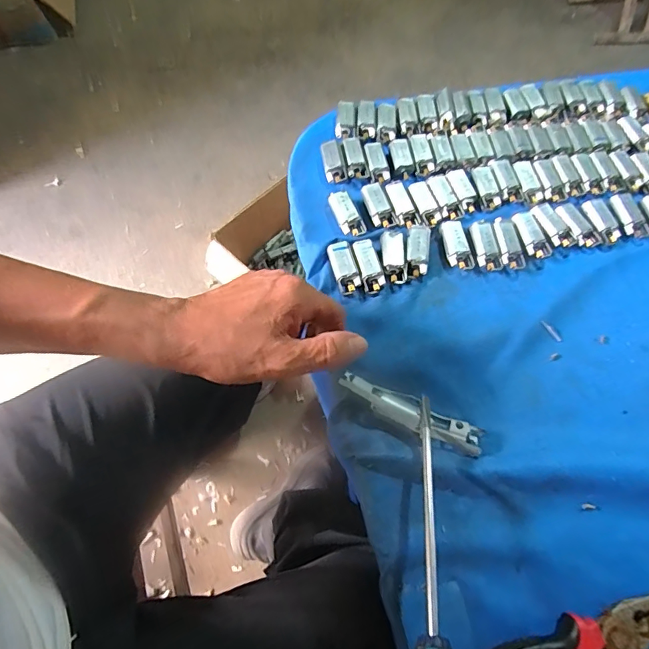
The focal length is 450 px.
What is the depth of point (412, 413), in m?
0.318
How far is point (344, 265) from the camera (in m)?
0.372
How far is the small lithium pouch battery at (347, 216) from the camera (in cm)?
40.6
